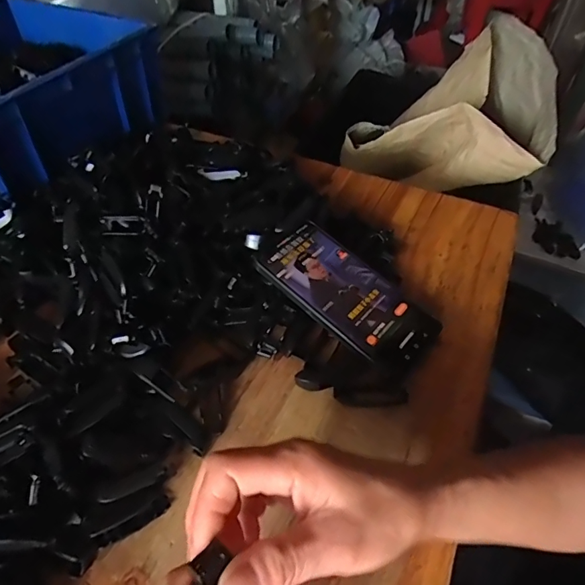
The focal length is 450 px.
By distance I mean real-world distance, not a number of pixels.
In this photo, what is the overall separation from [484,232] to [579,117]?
2.244 feet

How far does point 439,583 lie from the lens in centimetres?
27.0

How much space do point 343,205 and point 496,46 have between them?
48.8 centimetres

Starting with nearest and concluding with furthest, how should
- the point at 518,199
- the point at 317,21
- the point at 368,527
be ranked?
the point at 368,527 → the point at 518,199 → the point at 317,21

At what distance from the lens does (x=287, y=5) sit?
109.8 centimetres

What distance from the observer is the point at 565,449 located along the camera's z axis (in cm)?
28.8

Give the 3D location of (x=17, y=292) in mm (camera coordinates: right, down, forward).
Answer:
(-242, 0, 392)

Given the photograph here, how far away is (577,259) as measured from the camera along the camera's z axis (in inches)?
31.91

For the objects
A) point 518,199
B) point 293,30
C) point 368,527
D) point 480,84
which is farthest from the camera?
point 293,30

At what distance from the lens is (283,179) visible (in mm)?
487

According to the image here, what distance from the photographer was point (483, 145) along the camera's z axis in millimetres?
649

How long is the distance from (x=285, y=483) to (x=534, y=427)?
0.50 meters

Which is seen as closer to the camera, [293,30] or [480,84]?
[480,84]

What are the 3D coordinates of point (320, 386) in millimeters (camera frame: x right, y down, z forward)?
(22, 75, 355)

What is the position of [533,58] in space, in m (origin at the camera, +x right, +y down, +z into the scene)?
(0.369, -0.358, 0.683)

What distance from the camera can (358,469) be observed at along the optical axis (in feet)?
0.72

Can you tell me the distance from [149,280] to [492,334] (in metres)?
0.31

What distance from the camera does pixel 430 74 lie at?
192.9 cm

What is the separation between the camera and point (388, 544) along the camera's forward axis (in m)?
0.21

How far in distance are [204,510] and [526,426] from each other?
0.53m

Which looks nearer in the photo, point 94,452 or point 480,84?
point 94,452

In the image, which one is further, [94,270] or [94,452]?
[94,270]

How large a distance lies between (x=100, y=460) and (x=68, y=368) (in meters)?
0.08
